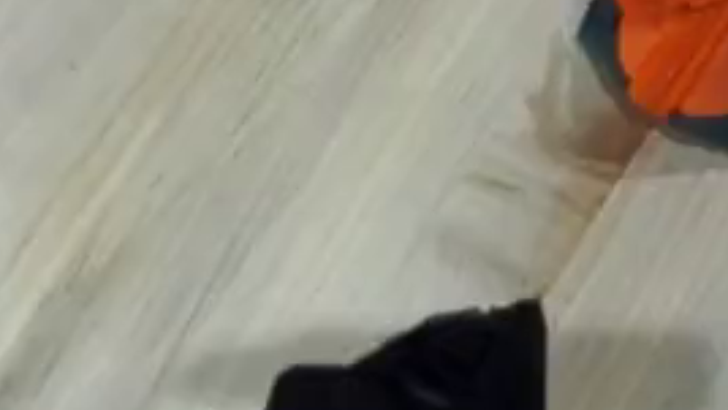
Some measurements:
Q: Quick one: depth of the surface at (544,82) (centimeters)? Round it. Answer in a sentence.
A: The surface at (544,82) lies at roughly 34 centimeters from the camera.
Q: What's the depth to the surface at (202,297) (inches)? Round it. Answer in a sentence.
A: The range from the camera to the surface at (202,297) is 13 inches.
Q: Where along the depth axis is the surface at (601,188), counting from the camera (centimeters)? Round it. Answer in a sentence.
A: The estimated depth of the surface at (601,188) from the camera is 33 centimeters.
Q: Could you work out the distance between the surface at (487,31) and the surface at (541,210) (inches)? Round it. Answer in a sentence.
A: In the real scene, the surface at (487,31) and the surface at (541,210) are separated by 3 inches, point to point.
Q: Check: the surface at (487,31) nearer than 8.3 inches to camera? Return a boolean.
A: false
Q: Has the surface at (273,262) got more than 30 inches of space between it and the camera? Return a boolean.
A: false
